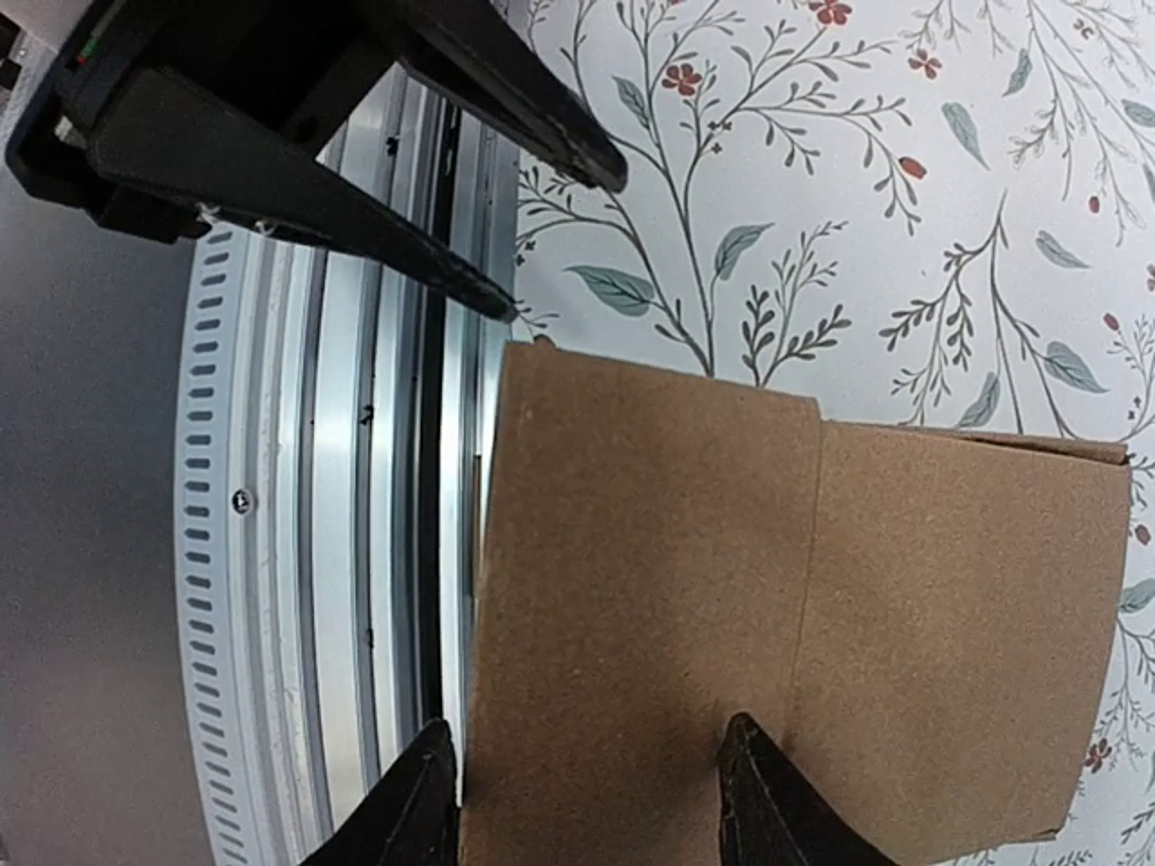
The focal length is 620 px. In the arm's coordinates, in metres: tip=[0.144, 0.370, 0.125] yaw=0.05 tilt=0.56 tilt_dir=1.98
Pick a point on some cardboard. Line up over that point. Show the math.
Cardboard: pixel (708, 551)
Where the gripper would land: (587, 747)
Gap right in the image ≈ 0.020 m
Gap up in the image ≈ 0.033 m
Image right, in the arm's axes = (cos(yaw), sin(yaw)) = (cos(0.05), sin(0.05)) = (0.999, 0.050)
Image up, in the arm's axes = (-sin(yaw), cos(yaw)) = (-0.050, 0.999)
Move = gap right × image right + gap up × image up = 0.020 × (0.999, 0.050) + 0.033 × (-0.050, 0.999) = (0.018, 0.034) m
Goal = tip + move = (0.144, 0.370) + (0.018, 0.034) = (0.162, 0.404) m
Distance to move = √(0.018² + 0.034²) = 0.038 m
Lined up before the move (within 0.02 m)? 0.038 ≥ 0.02, so no
